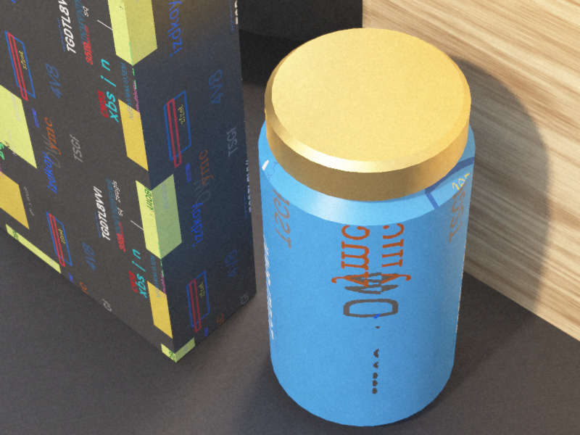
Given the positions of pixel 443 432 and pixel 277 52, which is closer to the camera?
pixel 443 432

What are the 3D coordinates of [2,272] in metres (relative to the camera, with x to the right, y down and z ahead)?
(-0.101, 0.019, 0.507)

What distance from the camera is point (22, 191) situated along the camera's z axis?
1.591 ft

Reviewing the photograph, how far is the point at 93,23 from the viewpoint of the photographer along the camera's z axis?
38.1 cm

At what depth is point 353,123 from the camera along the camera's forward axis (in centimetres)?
37.9

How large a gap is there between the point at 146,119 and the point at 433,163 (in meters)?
0.08

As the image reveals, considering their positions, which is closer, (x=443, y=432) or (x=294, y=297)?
(x=294, y=297)

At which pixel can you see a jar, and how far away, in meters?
[365,222], 0.382 meters

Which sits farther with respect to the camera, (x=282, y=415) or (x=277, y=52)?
(x=277, y=52)

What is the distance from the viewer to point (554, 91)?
41.7 centimetres

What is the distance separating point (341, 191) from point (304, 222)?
18 millimetres

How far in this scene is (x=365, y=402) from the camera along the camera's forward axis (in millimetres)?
445

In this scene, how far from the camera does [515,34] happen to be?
0.41 meters

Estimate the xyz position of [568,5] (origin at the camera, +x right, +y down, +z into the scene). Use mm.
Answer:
(75, -57, 392)

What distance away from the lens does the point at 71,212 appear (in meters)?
0.47

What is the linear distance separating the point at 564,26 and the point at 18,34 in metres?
0.15

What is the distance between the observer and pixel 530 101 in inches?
16.78

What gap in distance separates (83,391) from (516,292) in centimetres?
14.9
